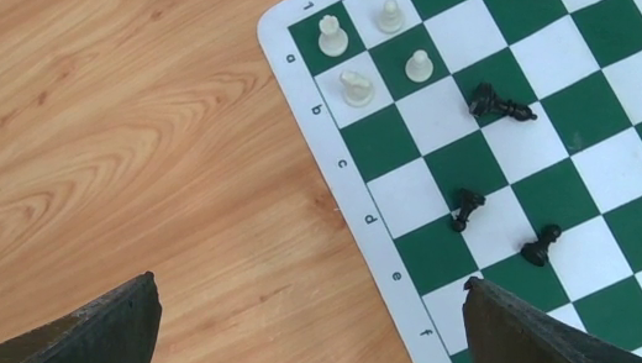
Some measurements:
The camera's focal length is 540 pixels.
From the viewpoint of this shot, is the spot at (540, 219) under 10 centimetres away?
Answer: No.
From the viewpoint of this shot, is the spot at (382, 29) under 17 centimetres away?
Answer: No.
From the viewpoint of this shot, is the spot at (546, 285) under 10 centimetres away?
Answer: No.
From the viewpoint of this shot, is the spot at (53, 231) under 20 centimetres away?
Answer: No.
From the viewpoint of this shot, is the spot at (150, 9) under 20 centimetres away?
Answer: No.
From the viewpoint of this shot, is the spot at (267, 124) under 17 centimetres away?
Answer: No.
